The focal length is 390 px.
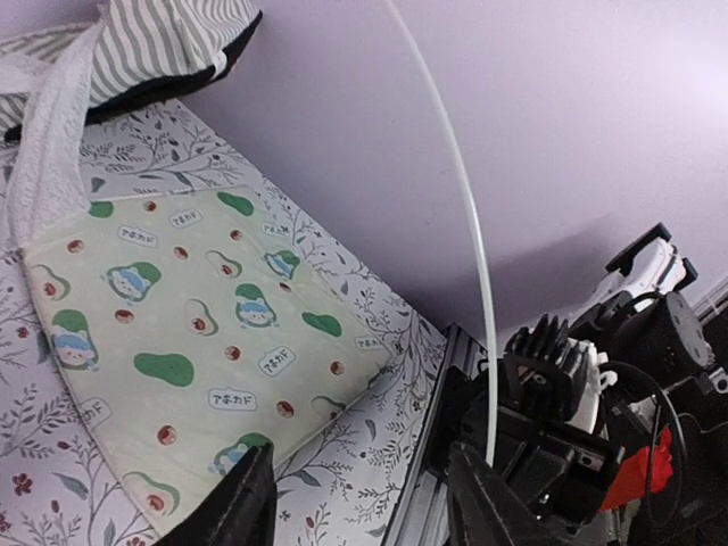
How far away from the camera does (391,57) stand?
0.53 metres

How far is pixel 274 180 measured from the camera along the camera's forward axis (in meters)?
0.68

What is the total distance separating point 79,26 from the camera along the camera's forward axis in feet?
1.28

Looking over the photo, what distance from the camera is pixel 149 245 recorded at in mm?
375

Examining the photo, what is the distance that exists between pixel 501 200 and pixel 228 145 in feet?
1.52

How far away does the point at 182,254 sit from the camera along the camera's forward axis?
395 mm

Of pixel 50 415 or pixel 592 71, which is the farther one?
pixel 592 71

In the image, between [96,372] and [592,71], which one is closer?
[96,372]

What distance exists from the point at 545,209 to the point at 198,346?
502 millimetres

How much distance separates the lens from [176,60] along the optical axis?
336 millimetres

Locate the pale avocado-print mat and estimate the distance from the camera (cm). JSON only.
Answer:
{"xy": [182, 330], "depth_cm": 34.0}

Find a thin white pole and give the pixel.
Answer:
(474, 217)

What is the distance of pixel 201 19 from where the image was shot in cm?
34.5

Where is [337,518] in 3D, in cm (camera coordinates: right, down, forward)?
(-2.2, 23.6, 31.4)

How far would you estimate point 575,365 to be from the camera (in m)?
0.14

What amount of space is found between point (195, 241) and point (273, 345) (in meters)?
0.15

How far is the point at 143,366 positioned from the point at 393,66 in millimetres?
517

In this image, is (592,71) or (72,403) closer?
(72,403)

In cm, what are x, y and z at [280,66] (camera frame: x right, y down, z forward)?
(-13.7, -34.4, 59.4)
